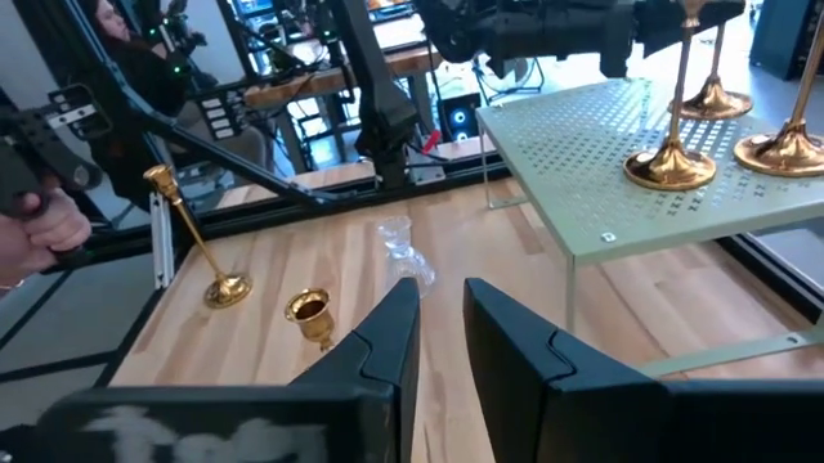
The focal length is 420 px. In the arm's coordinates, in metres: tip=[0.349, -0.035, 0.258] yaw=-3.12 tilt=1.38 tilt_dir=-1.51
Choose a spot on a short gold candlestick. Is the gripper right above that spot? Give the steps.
Short gold candlestick: at (786, 154)
Going straight down, the gripper lands: below the image
Error right in the image ≈ 0.259 m
Error up in the image ≈ 0.213 m
Image right, in the arm's axes = (cos(yaw), sin(yaw)) = (cos(-3.12), sin(-3.12)) = (-1.000, -0.022)
Image up, in the arm's axes = (-sin(yaw), cos(yaw)) = (0.022, -1.000)
Move = error right * image right + error up * image up = 0.259 * (-1.000, -0.022) + 0.213 * (0.022, -1.000) = (-0.254, -0.219) m
Goal = tip + move = (0.349, -0.035) + (-0.254, -0.219) = (0.095, -0.254) m
Length of the move = sqrt((-0.254)^2 + (-0.219)^2) = 0.335 m
Lined up (within 0.02 m)? 0.335 >= 0.02, so no
